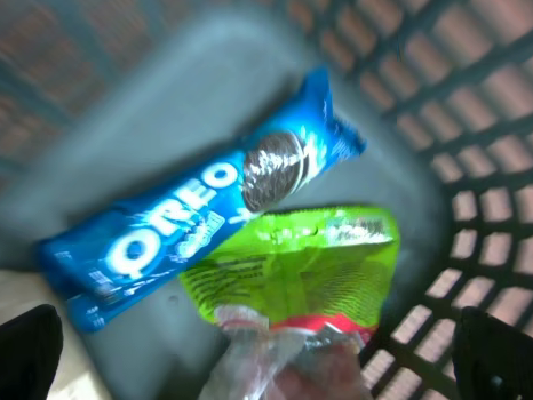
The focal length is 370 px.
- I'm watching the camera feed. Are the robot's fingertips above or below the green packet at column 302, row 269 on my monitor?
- In the picture, the robot's fingertips are below the green packet at column 302, row 269.
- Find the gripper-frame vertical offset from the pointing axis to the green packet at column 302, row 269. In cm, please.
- Move the gripper 6.7 cm down.
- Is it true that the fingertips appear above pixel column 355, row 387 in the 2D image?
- Yes.
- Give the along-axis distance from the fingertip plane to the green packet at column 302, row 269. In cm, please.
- About 11.3 cm along the axis.
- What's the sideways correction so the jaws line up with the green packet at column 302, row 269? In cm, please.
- I'd say 3.1 cm right.
